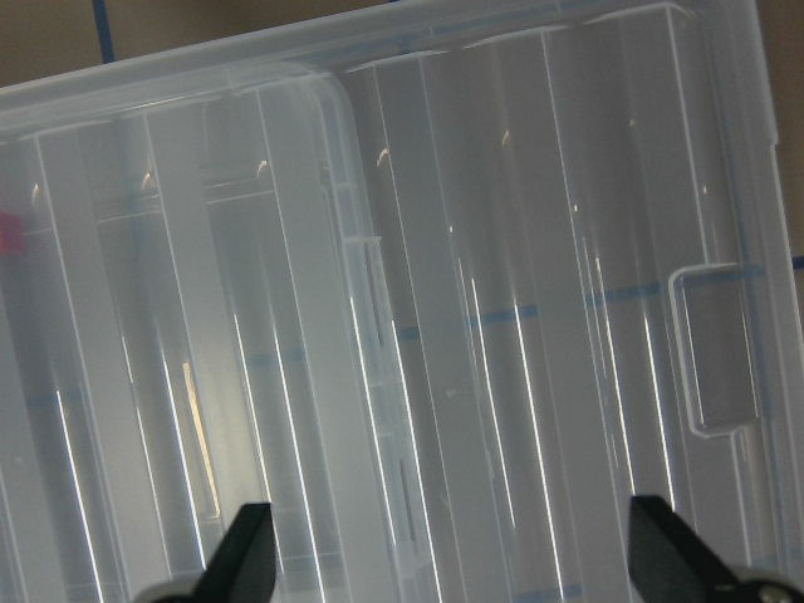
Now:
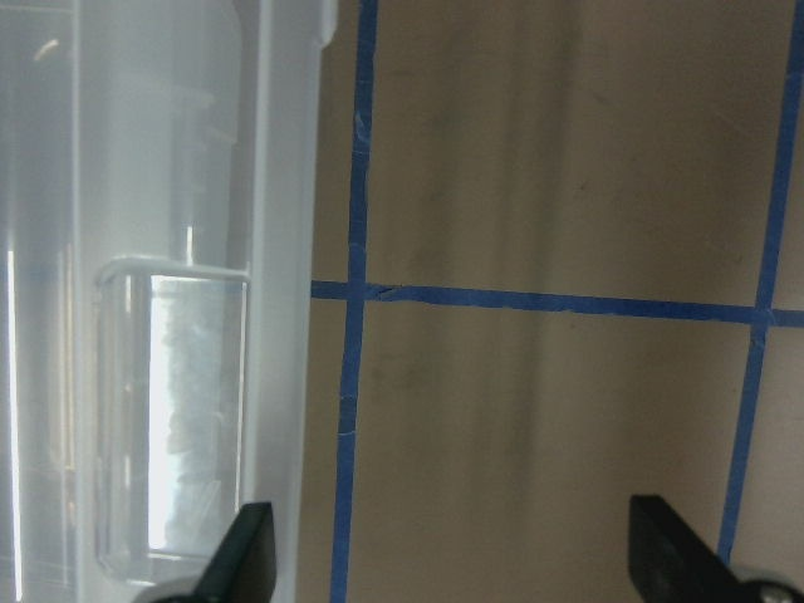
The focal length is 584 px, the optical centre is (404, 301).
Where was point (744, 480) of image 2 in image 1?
[770, 394]
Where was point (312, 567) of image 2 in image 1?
[470, 526]
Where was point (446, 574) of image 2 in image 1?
[568, 512]
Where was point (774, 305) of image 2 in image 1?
[752, 263]
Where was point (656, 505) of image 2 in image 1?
on the gripper
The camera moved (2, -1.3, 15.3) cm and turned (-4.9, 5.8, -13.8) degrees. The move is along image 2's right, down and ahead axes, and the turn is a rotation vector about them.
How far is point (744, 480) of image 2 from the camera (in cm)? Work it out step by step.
In image 1: (770, 394)
Lens distortion: small
With the camera's turn undone = (770, 394) rotated by (4.9, -5.8, 13.8) degrees = (664, 412)
Shift in x = 664 - 744 = -80 px
Pixels from centre = 664 - 404 = 260 px
Depth = (focal length * move right - pixels from centre * move ahead) / shift = (584 * 2 - 260 * 15.3) / (-80) = (1168 - 3978) / (-80) = -2810 / (-80) = 35.1 cm
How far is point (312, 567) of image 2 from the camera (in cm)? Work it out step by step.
In image 1: (470, 526)
Lens distortion: small
With the camera's turn undone = (470, 526) rotated by (4.9, -5.8, 13.8) degrees = (362, 472)
Shift in y = 472 - 567 = -95 px
Pixels from centre = 472 - 301 = 171 px
Depth = (focal length * move down - pixels from centre * move ahead) / shift = (584 * (-1.3) - 171 * 15.3) / (-95) = (-759.2 - 2616.3) / (-95) = -3375.5 / (-95) = 35.5 cm
